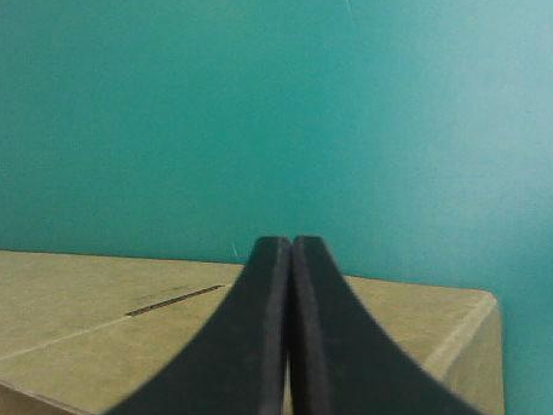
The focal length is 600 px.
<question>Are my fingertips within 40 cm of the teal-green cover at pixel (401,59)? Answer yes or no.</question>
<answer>Yes</answer>
